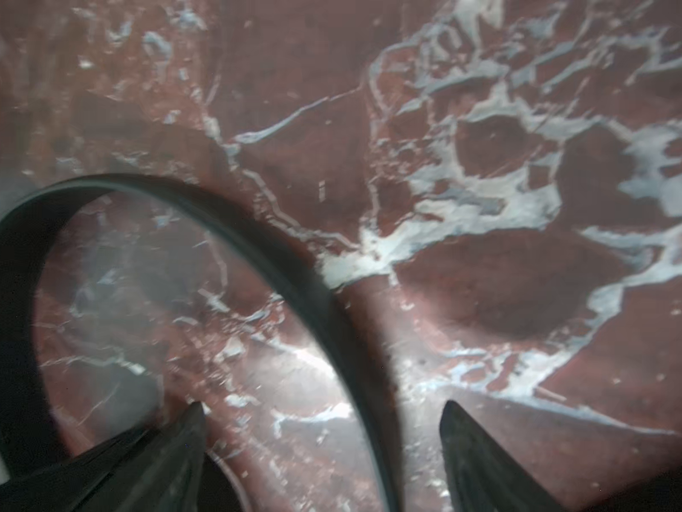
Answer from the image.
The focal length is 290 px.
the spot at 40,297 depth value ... 19cm
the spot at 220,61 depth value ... 12cm
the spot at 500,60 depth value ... 10cm
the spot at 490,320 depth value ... 12cm
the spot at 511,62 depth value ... 10cm
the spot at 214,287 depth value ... 15cm
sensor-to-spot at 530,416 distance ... 13cm
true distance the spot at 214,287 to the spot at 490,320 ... 13cm
